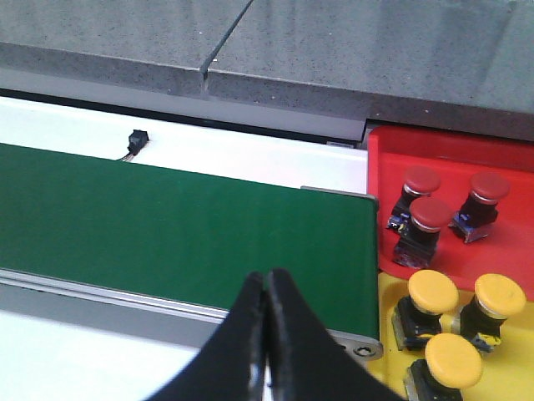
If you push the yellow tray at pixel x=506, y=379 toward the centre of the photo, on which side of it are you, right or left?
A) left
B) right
B)
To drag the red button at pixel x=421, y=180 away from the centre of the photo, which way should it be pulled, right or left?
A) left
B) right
B)
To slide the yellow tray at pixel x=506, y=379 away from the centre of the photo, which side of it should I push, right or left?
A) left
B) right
A)
